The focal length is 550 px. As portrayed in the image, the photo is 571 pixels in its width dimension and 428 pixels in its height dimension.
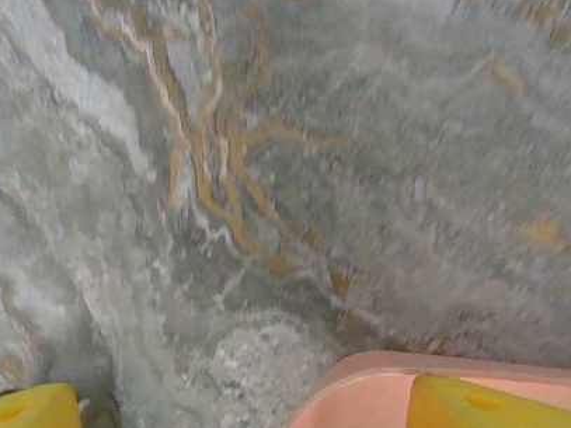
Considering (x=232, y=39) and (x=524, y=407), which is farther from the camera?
(x=232, y=39)

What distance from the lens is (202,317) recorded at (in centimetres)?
14.0

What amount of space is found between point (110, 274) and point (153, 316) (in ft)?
0.053

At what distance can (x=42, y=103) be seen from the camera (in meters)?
0.145

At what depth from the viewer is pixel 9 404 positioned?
0.262ft

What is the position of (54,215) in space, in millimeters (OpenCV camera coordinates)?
(-63, 0, 144)

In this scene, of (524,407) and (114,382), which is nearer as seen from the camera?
(524,407)

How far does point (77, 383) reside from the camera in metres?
0.142

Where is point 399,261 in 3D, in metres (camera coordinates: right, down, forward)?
(0.027, 0.012, 0.137)

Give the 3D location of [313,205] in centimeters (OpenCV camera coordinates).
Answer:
(0.7, -0.2, 13.9)

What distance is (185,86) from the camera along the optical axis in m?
0.142

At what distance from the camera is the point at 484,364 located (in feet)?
0.436

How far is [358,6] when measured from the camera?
5.46 inches

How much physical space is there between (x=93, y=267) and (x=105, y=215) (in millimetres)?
14

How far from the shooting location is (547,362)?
0.439ft

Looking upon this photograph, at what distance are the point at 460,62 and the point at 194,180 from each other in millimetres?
72

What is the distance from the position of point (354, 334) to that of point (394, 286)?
0.015m

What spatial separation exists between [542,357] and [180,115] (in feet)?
0.347

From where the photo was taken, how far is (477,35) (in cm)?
13.7

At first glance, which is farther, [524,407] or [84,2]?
[84,2]
